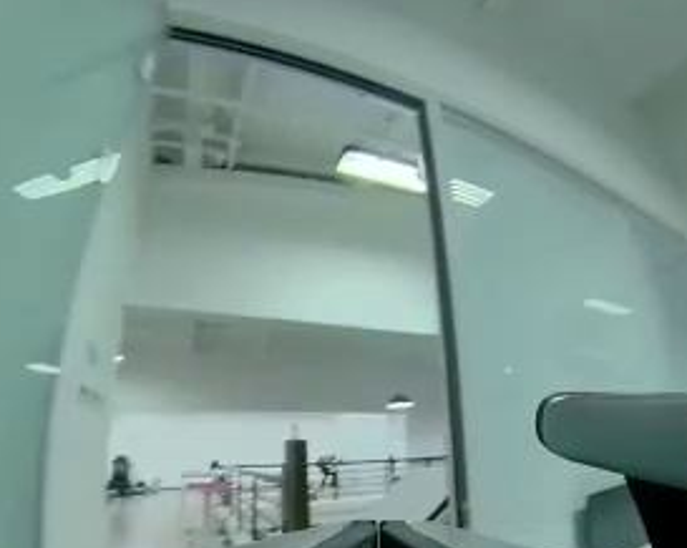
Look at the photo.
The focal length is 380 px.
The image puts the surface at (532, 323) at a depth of 1.10m.
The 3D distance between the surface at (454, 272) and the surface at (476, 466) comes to 0.52m.
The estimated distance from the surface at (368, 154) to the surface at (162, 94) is 1.43m.
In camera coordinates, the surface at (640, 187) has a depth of 2.00m.
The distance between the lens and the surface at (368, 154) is 2.48m.
